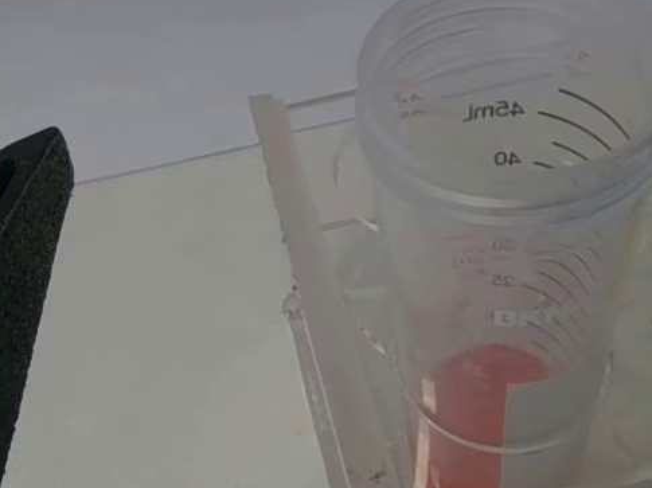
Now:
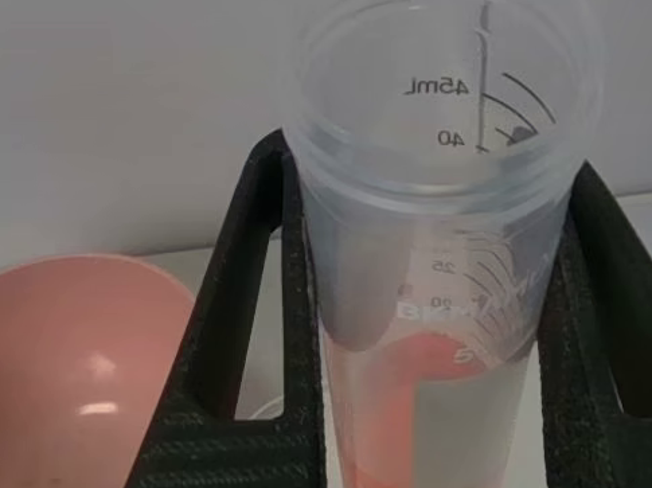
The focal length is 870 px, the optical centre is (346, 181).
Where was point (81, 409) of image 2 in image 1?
out of view
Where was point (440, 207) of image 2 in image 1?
moved
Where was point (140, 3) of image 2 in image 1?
out of view
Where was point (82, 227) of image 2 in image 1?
out of view
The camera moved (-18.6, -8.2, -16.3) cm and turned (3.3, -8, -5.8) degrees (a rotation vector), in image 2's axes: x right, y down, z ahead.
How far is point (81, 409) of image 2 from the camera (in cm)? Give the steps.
In image 1: out of view, so can't triangulate
Estimated depth ≈ 41.9 cm
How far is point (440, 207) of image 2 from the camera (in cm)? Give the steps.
In image 1: it moved, so can't triangulate
Estimated depth ≈ 9.3 cm
